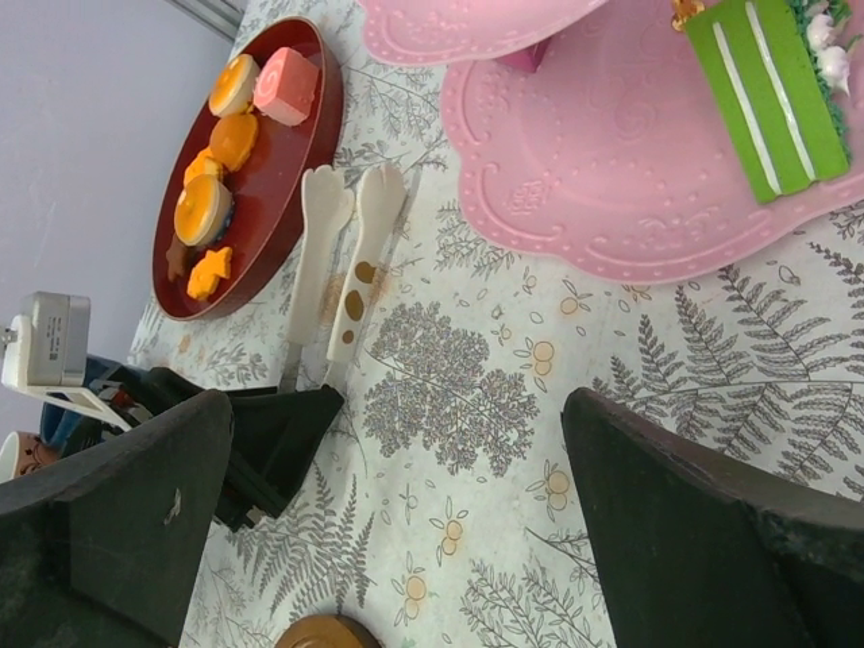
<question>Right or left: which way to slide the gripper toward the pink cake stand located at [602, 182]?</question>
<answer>right</answer>
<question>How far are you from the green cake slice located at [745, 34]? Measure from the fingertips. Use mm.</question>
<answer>174</answer>
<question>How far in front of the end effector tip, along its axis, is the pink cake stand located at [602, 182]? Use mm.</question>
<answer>145</answer>
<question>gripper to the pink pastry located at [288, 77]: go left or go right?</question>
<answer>left</answer>
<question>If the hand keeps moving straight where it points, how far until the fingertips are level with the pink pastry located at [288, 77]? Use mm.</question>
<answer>396</answer>
